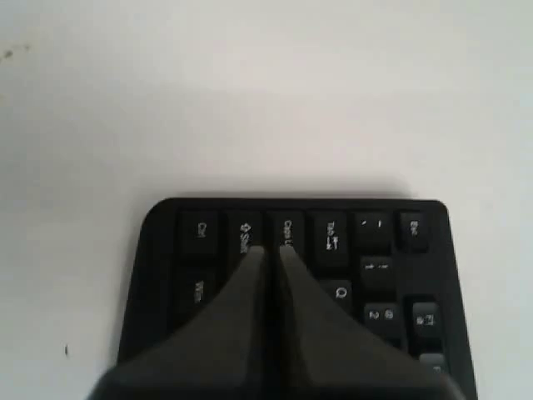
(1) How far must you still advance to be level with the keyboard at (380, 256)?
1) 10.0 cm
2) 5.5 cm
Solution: 2
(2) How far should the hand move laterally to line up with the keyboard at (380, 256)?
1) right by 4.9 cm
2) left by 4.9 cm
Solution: 1
